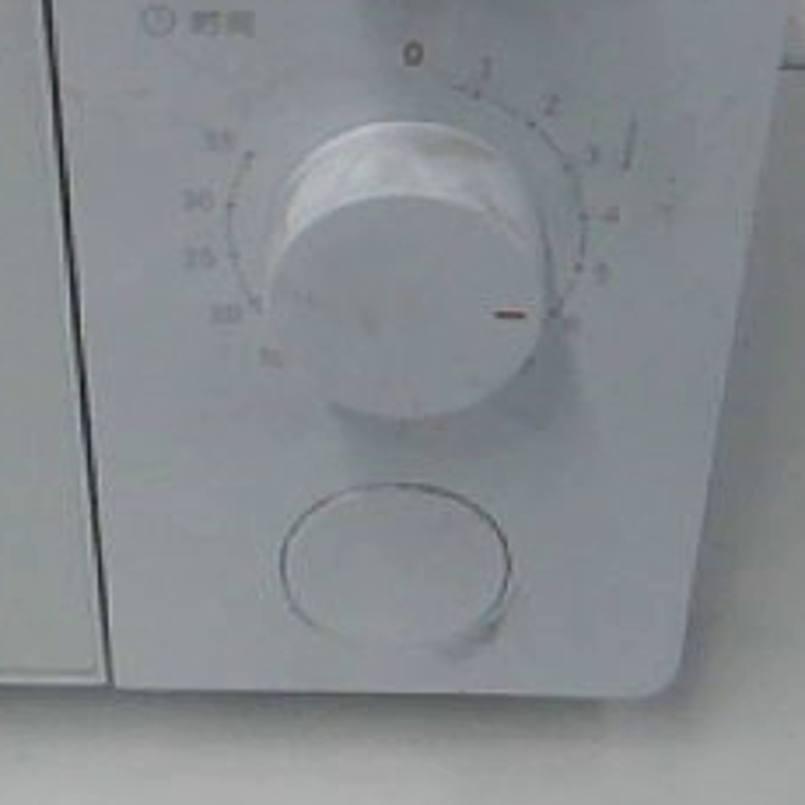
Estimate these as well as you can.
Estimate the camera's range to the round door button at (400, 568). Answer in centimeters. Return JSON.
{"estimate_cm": 27.0}
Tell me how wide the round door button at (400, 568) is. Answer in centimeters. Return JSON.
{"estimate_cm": 3.6}
